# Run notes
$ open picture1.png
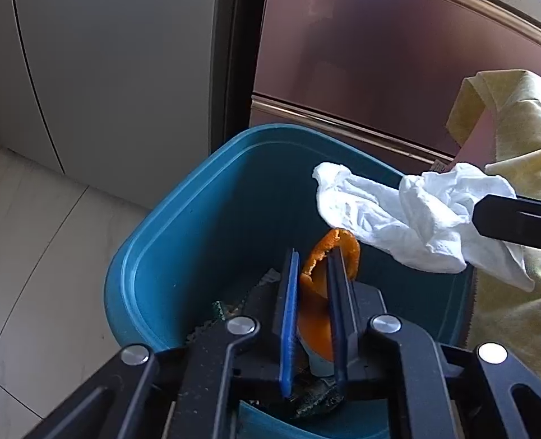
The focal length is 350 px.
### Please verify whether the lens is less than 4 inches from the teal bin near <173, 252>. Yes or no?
no

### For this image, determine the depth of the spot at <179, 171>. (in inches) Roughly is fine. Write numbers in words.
twenty-nine inches

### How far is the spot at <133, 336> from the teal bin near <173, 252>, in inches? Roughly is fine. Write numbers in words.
three inches

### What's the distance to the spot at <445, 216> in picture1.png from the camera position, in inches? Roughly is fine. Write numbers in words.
five inches

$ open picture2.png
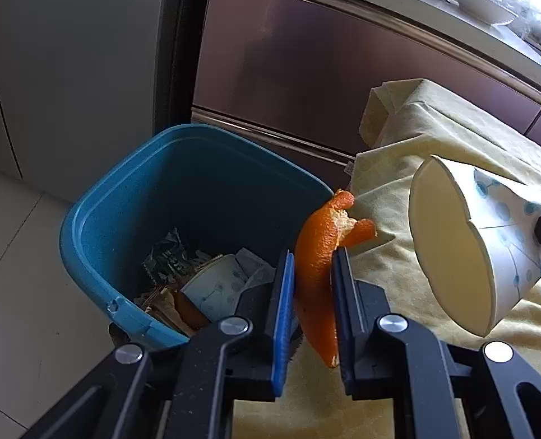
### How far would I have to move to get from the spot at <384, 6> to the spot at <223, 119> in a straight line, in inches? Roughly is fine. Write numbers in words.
sixteen inches

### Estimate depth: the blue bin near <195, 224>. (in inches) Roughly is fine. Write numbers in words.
sixteen inches

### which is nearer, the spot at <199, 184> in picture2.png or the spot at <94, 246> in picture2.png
the spot at <94, 246> in picture2.png

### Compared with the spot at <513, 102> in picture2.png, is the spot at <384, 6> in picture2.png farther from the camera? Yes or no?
no

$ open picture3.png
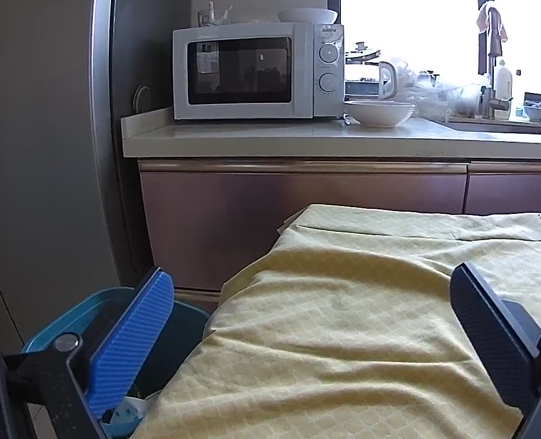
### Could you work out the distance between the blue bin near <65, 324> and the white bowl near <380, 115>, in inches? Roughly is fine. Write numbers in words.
thirty inches

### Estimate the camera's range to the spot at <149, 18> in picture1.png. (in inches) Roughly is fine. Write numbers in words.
eighteen inches

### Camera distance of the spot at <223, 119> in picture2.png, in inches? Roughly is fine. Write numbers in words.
twenty-nine inches

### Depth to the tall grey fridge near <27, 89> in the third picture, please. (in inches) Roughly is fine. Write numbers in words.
twenty-three inches

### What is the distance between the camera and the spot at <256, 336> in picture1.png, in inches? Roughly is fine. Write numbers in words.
three inches

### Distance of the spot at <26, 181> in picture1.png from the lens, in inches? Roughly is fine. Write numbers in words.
thirty-eight inches

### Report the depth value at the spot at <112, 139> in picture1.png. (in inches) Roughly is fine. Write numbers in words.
twenty-nine inches

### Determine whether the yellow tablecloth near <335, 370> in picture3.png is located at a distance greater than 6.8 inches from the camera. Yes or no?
yes

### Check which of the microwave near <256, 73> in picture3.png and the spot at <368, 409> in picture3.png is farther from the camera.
the microwave near <256, 73> in picture3.png

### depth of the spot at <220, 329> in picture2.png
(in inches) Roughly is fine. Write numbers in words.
three inches

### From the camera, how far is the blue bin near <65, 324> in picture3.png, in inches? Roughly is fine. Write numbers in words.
fourteen inches

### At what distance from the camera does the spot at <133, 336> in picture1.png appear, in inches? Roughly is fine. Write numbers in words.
six inches

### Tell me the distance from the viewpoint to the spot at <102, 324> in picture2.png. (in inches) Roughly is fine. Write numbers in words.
thirty-two inches

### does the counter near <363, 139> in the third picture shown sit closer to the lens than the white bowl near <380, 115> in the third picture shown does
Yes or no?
yes

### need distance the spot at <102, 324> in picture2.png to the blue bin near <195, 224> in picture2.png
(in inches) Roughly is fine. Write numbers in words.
twenty-four inches

